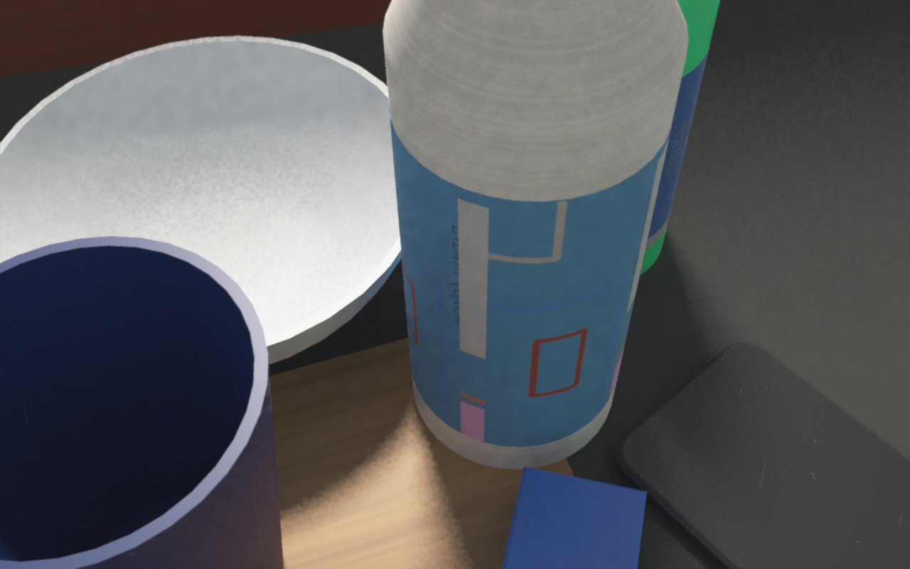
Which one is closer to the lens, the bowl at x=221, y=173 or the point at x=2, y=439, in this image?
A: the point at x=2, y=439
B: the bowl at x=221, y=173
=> A
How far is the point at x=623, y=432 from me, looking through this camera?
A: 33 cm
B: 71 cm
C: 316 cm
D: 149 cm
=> A
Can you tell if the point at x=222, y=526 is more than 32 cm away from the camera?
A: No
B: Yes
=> A
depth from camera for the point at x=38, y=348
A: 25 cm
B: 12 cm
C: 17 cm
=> A
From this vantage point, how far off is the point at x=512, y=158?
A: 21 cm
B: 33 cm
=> A
